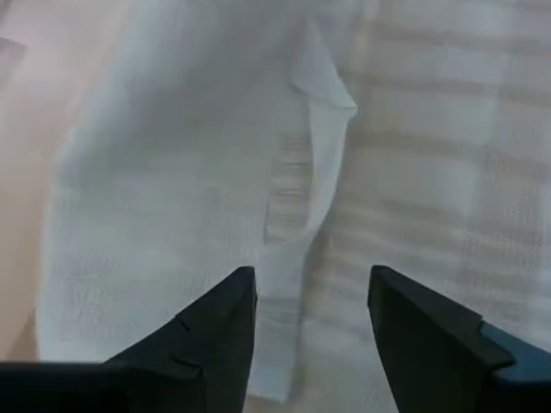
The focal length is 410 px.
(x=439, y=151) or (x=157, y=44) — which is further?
(x=157, y=44)

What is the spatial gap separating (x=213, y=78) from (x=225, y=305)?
107 millimetres

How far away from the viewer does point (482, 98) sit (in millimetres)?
140

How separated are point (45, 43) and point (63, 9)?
0.019 meters

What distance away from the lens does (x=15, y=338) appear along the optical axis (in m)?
0.146

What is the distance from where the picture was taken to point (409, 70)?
148 mm

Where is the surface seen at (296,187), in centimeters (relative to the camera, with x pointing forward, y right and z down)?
(14.3, 0.7, -0.7)

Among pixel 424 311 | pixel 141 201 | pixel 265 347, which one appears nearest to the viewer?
pixel 424 311

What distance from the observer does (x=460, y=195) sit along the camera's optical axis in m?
0.132

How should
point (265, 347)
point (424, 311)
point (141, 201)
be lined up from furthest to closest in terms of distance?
point (141, 201), point (265, 347), point (424, 311)

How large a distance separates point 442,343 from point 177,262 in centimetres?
9.9

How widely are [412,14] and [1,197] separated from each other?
0.592 feet

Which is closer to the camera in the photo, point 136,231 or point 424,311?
point 424,311

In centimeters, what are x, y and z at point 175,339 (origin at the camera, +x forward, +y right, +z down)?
(6.6, -1.6, 2.2)

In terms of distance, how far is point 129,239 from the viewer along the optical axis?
0.490 feet

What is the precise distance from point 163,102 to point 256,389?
0.111 m

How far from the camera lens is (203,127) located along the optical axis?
0.156m

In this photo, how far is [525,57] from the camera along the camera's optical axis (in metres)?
0.141

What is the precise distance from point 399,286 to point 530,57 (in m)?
0.104

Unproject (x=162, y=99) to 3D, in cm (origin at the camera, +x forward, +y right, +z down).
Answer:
(16.1, -4.5, -4.2)

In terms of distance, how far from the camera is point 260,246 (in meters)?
0.138

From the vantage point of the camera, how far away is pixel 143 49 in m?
0.167

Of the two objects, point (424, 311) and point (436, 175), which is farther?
point (436, 175)
